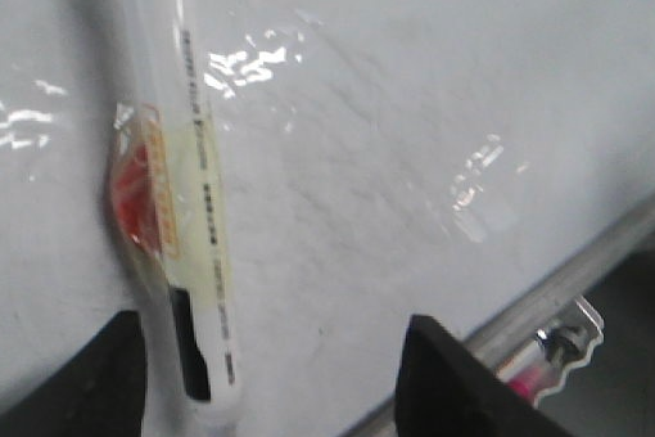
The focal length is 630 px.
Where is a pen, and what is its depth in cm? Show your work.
Position in the image: (181, 152)
Edge pixels: (154, 201), (221, 191)
Span in the image = sqrt((221 - 154)**2 + (201 - 191)**2) = 68 px
Actual span ~ 1.5 cm
Distance = focal length * actual span / span in the image = 630 * 1.5 / 68 = 13.9 cm
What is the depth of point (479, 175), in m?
0.264
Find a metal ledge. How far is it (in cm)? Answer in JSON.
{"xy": [586, 267], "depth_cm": 32.2}
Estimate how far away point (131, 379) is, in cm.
10.0
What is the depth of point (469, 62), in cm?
25.1
